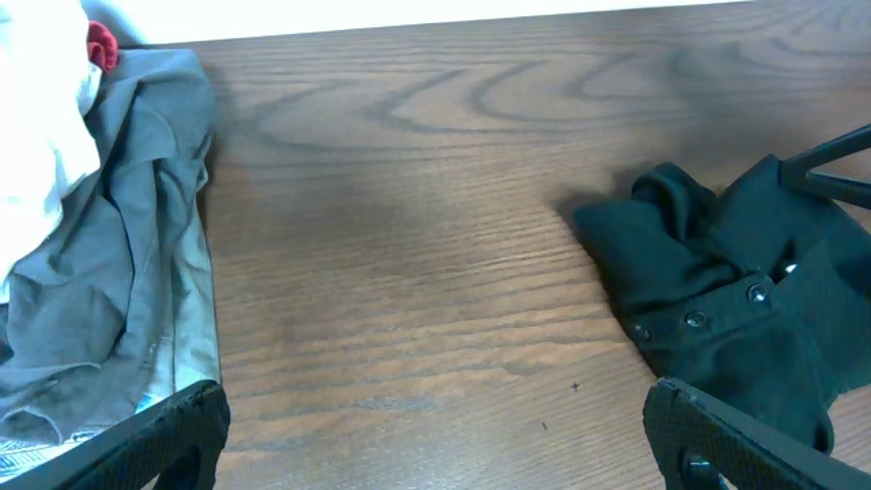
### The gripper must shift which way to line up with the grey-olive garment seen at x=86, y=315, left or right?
left

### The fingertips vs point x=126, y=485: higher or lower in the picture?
higher

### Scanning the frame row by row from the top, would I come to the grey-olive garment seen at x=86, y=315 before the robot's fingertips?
yes

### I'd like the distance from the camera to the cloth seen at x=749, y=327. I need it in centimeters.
approx. 30.9 cm

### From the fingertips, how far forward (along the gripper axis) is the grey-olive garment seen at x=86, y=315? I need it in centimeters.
approx. 10.6 cm

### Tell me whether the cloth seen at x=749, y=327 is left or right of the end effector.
right

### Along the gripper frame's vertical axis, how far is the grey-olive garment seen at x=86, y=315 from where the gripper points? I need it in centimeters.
down 5.3 cm

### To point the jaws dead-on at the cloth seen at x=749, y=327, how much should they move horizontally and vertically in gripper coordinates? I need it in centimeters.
right 21.9 cm and down 11.6 cm

